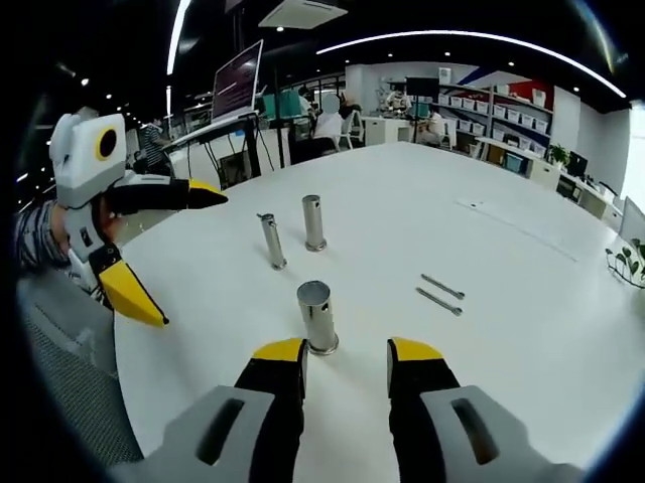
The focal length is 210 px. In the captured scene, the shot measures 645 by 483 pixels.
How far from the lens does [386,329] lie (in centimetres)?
16.4

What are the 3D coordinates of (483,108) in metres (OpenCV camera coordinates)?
(3.225, -3.011, 3.045)

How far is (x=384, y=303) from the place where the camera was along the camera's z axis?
186mm

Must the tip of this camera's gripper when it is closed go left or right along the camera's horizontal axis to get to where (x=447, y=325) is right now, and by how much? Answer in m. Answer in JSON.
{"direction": "right", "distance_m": 0.095}

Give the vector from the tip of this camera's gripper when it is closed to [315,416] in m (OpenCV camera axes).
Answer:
(-0.017, 0.052, -0.017)

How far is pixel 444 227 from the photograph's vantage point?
0.935 feet

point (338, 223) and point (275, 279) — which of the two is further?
point (338, 223)

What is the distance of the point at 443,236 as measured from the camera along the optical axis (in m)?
0.267

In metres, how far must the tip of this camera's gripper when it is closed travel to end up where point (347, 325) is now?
0.045

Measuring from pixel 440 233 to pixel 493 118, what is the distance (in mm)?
5033

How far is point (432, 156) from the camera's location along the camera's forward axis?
27.12 inches

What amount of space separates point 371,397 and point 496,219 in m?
0.361

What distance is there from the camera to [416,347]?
83 millimetres

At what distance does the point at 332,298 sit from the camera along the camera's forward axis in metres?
0.194

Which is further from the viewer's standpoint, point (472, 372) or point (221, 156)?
point (221, 156)

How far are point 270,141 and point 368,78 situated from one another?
15.644ft

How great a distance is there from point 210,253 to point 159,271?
0.089m

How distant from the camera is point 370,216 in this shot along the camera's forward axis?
31.6cm

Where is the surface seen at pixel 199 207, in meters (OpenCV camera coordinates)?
(-0.142, -0.040, 0.187)

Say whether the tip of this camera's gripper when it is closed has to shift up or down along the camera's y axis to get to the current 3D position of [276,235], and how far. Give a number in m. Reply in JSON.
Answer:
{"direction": "up", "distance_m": 0.072}

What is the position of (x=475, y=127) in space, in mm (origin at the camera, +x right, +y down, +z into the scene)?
(3095, -2632, 3408)

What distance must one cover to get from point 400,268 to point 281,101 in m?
1.756

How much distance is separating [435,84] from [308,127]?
2.446m

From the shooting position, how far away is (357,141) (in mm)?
3197

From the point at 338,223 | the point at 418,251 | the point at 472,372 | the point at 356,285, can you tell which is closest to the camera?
the point at 472,372

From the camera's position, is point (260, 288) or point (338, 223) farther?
point (338, 223)

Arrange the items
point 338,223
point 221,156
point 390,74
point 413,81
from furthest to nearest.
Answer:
point 390,74, point 413,81, point 221,156, point 338,223
